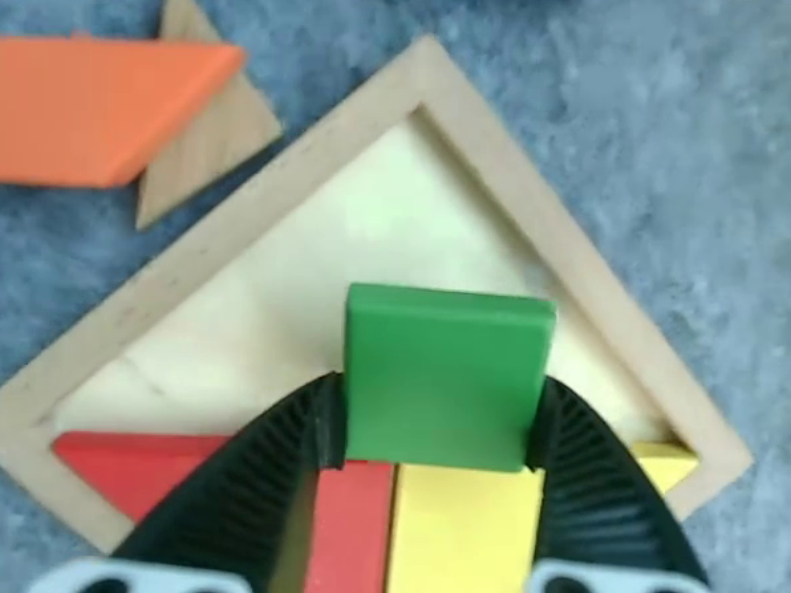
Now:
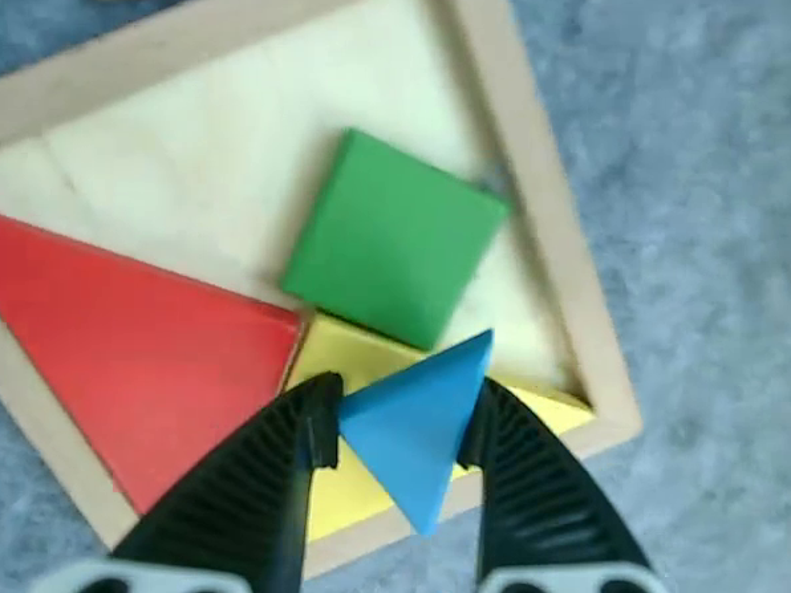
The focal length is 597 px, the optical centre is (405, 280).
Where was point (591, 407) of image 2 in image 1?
[692, 452]
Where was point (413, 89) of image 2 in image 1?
[429, 212]
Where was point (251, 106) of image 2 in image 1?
[291, 273]
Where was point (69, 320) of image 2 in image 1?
hidden
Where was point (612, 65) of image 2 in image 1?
[606, 130]
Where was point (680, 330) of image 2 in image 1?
[758, 350]
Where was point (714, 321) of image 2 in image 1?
[789, 332]
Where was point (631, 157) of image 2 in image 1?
[652, 204]
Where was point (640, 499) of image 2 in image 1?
[773, 525]
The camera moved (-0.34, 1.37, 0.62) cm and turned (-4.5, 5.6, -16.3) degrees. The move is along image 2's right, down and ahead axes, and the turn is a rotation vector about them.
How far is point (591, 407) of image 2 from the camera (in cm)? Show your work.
Match in image 1: (692, 452)
Lens distortion: small
Corrected for the turn = (692, 452) rotated by (4.5, -5.6, 16.3) degrees = (569, 458)
Shift in y = 458 − 407 = 51 px
Pixels from centre = 458 − 280 = 178 px
Depth = (focal length × move down − pixels from centre × move ahead) / shift = (597 × 1.37 − 178 × 0.62) / 51 = (817.89 − 110.36) / 51 = 707.53 / 51 = 13.9 cm
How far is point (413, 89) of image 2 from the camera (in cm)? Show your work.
Match in image 1: (429, 212)
Lens distortion: small
Corrected for the turn = (429, 212) rotated by (4.5, -5.6, 16.3) degrees = (396, 166)
Shift in y = 166 − 89 = 77 px
Pixels from centre = 166 − 280 = -114 px
Depth = (focal length × move down − pixels from centre × move ahead) / shift = (597 × 1.37 − (-114) × 0.62) / 77 = (817.89 − (-70.68)) / 77 = 888.57 / 77 = 11.5 cm
